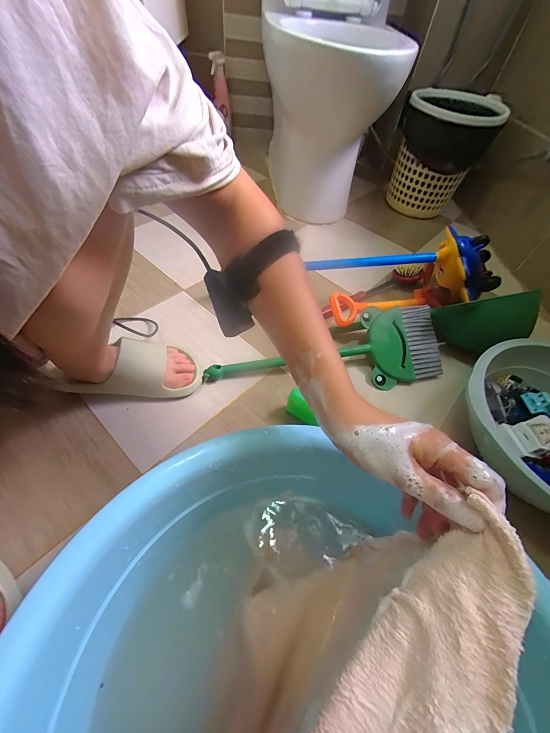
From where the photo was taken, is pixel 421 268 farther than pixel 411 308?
Yes

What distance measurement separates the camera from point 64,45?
0.128m

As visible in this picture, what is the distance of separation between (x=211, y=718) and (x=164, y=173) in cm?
45.7

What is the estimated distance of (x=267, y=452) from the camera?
0.309 metres

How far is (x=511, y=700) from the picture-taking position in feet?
0.478

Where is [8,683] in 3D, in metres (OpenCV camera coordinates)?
(-0.184, 0.220, 0.201)

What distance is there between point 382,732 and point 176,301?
2.213 feet

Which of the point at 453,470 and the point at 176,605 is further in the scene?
the point at 176,605

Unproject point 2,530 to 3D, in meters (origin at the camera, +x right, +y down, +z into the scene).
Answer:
(-0.360, 0.217, 0.383)

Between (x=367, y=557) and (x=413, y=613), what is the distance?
0.178m

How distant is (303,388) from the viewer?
0.252 meters

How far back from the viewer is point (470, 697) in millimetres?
149

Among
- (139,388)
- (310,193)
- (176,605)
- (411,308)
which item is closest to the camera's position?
(176,605)

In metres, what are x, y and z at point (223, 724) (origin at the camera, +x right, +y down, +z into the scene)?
(-0.048, 0.330, 0.268)

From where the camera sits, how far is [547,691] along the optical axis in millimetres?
238

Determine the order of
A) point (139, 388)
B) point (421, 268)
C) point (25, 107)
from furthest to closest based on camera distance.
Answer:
1. point (421, 268)
2. point (139, 388)
3. point (25, 107)

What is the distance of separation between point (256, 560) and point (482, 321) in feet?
1.932

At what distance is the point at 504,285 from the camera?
0.819 metres

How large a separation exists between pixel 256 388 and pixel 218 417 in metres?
0.089

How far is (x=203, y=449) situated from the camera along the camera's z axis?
0.969 feet

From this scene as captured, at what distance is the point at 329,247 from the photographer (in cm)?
102.7

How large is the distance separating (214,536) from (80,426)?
295mm

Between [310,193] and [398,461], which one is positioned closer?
[398,461]
